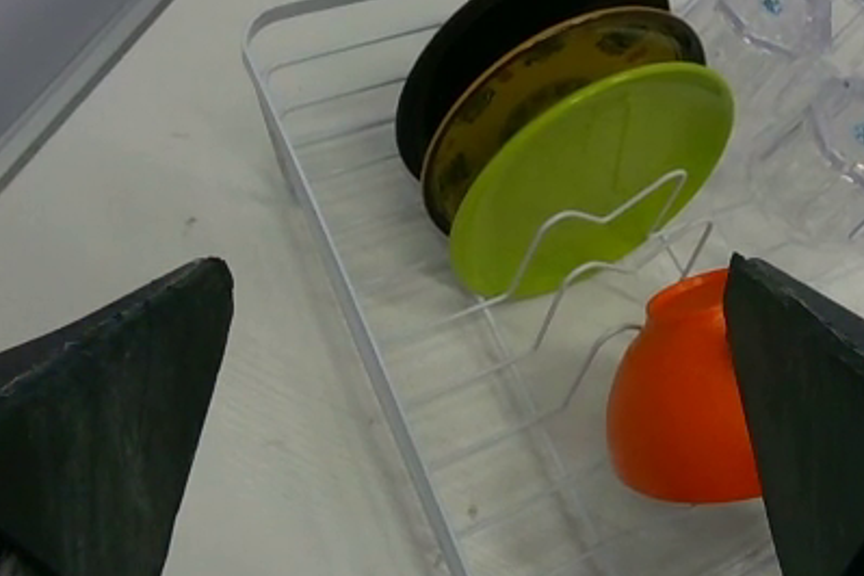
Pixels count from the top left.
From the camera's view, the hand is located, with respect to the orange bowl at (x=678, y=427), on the left.
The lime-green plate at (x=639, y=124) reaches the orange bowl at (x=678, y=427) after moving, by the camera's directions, 0 inches right, 5 inches down and 2 inches back.
